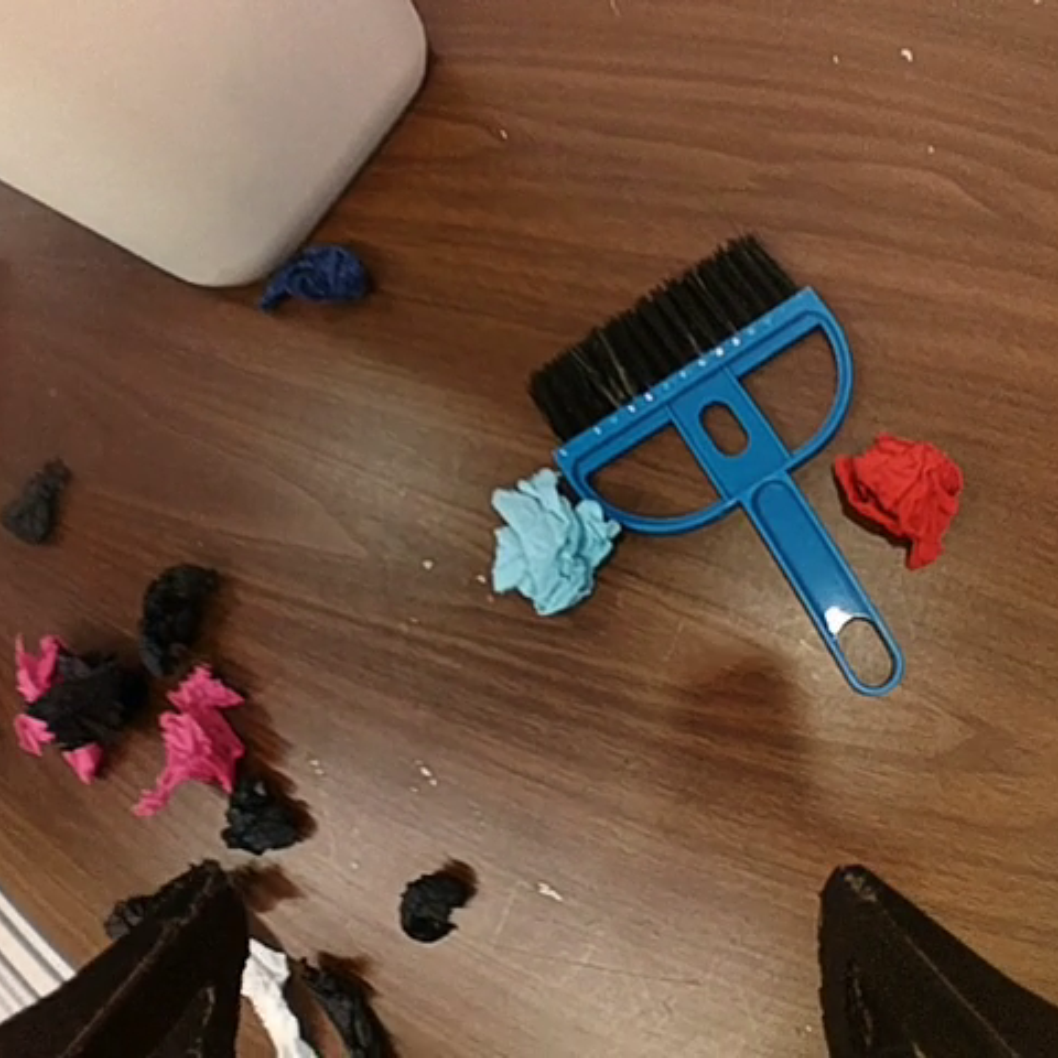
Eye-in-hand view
Question: If the light blue wad at pixel column 552, row 543 is tapped gently on its right side as the camera sees it, so it shifts a bit, are the red wad at pixel column 902, row 492 and the light blue wad at pixel column 552, row 543 further apart or closer together afterwards?
Answer: further apart

Question: To slide the red wad at pixel column 902, row 492 horizontally in the image until it touches the brush at pixel column 710, row 400, which way does the red wad at pixel column 902, row 492 move, right or left?
Answer: left

